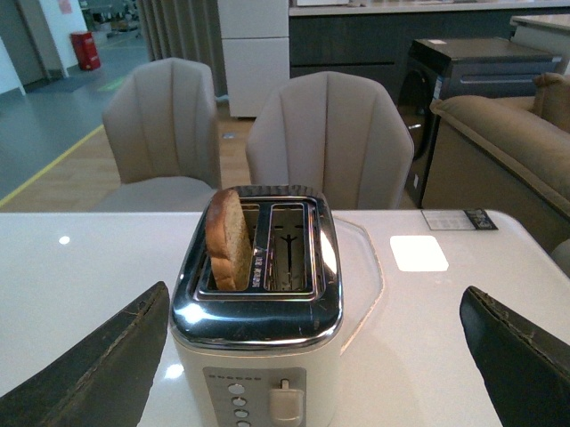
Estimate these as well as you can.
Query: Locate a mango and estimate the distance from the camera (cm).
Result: not found
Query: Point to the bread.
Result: (229, 240)
